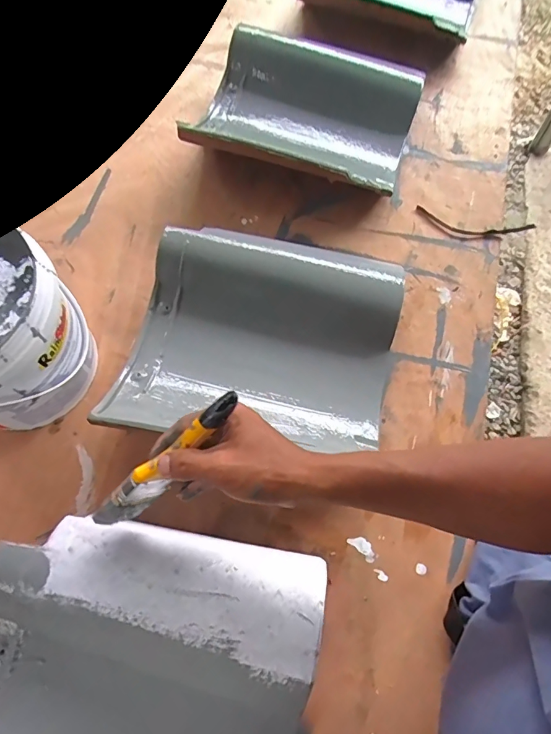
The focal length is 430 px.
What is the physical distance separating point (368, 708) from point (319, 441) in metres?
0.265

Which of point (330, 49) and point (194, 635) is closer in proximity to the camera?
point (194, 635)

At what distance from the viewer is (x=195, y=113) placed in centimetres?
72.7

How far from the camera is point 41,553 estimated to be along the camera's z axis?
41.0cm

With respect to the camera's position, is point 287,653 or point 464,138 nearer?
point 287,653

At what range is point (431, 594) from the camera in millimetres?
462

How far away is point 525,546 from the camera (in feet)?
1.072

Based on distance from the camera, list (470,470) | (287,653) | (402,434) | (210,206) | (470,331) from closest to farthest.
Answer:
(470,470)
(287,653)
(402,434)
(470,331)
(210,206)

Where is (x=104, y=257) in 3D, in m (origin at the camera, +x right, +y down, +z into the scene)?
(-0.246, -0.158, 0.617)

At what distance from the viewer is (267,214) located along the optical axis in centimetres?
65.3

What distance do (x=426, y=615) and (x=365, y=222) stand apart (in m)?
0.516

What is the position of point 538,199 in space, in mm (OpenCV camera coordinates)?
(964, -614, 1573)

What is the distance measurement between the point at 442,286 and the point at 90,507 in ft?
1.768

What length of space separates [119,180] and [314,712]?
735 millimetres

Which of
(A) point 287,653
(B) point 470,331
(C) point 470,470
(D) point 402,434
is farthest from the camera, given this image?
(B) point 470,331

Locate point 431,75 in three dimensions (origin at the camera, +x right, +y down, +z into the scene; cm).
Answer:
(28.2, -52.8, 77.6)

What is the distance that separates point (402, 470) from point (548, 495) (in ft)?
0.322

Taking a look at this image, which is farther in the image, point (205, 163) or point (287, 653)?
point (205, 163)

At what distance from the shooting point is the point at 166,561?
0.418 m

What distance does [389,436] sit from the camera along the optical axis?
1.726ft

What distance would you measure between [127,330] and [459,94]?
696mm

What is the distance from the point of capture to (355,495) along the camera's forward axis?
1.078ft

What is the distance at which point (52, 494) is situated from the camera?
0.501 m
